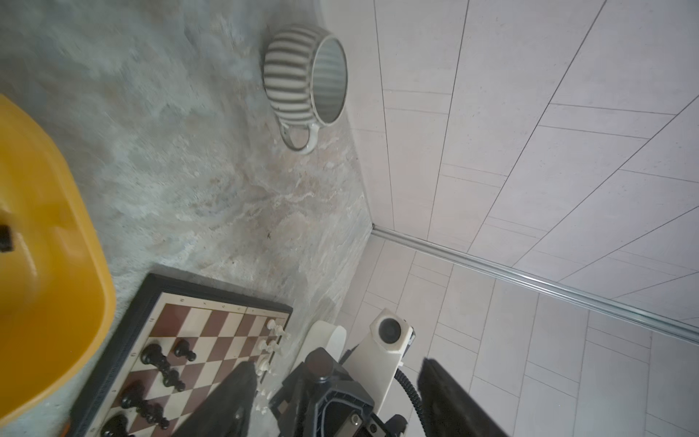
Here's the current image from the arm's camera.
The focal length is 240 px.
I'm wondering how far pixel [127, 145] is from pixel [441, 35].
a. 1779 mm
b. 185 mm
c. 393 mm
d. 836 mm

c.

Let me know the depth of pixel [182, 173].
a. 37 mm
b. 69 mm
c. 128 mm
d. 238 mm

d.

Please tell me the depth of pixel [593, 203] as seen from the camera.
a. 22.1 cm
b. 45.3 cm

b.

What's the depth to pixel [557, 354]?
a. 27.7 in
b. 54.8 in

a.

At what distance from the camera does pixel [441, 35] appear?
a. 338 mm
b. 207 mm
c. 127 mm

a.

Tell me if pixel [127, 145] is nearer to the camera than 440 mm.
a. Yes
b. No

a.

